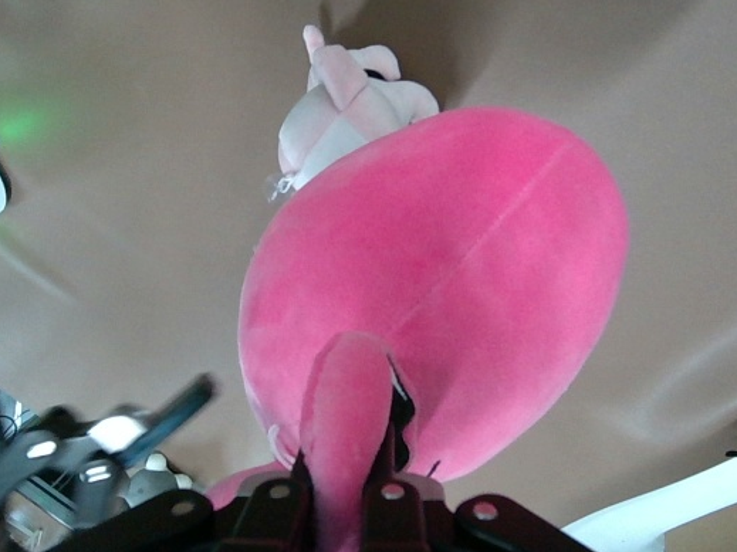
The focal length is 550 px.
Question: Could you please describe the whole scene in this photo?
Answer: A black gripper at the bottom of the view is at a large, bright pink plush toy, with a smaller pale pink-and-white plush just beyond it. They are in front of a plain beige surface, with part of another dark mechanical arm at the lower left and a white object at the lower right.

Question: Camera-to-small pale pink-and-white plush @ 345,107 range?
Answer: From the viewpoint of this photo, the small pale pink-and-white plush @ 345,107 is 37.8 cm away.

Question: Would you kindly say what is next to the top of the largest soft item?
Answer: A small pale pink-and-white plush is next to it.

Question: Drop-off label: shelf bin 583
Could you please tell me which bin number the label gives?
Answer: The label gives bin number 583.

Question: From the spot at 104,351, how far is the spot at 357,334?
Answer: Measured in 3D, the distance from the spot at 104,351 to the spot at 357,334 is 98.8 cm.

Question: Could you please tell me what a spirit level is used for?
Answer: A spirit level is used to check whether a surface is perfectly horizontal or vertical.

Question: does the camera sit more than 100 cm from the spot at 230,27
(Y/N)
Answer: N

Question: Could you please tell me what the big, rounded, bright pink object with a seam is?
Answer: A plush toy

